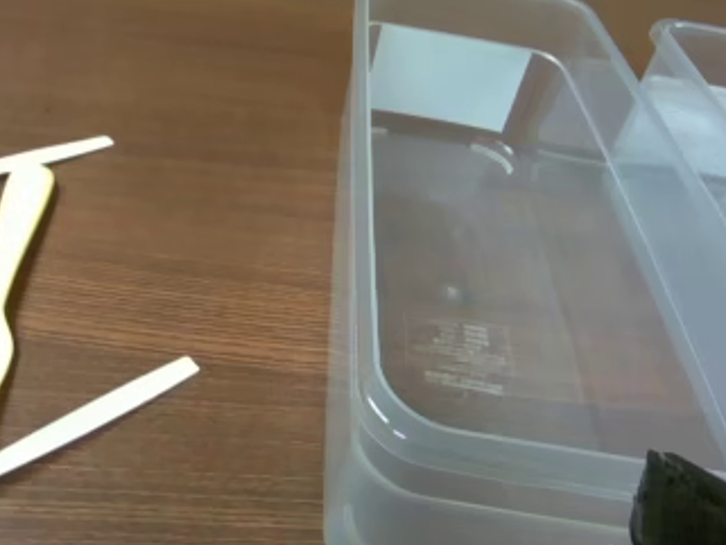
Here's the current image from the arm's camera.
The picture puts the spot at (595, 186) at a depth of four hundred forty-six millimetres.
The range offset of the spot at (229, 1) beyond the spot at (28, 71) is one hundred twenty-seven millimetres.
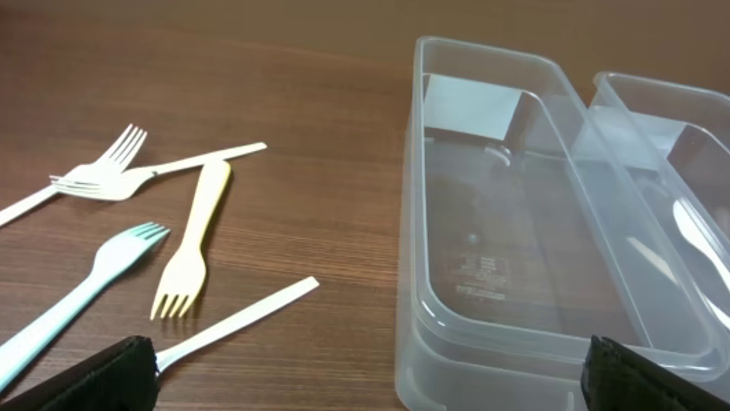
The picture puts the spot at (399, 219) at a depth of three hundred sixty millimetres.
The range offset of the spot at (327, 128) beyond the spot at (165, 330) is one hundred ninety millimetres.
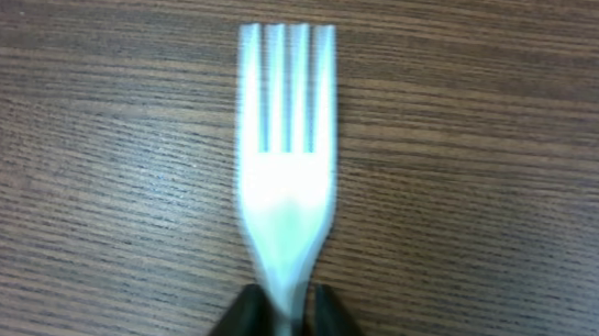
The picture puts the spot at (589, 81) at a depth of one hundred fourteen millimetres.
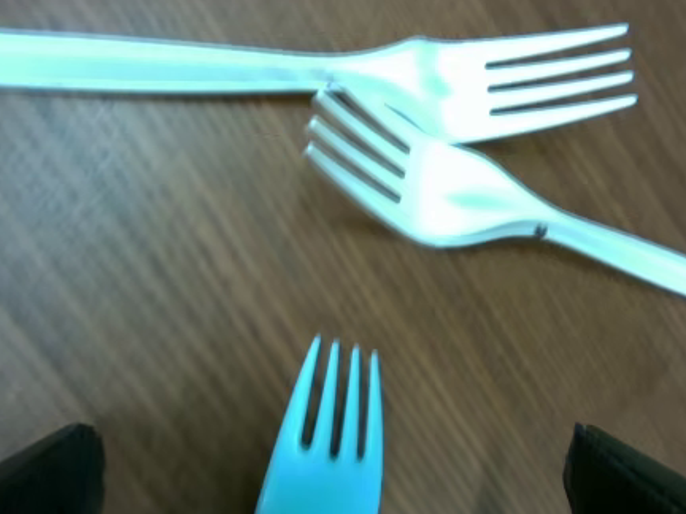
The picture puts the spot at (558, 476) at a depth of one hundred thirty-six millimetres.
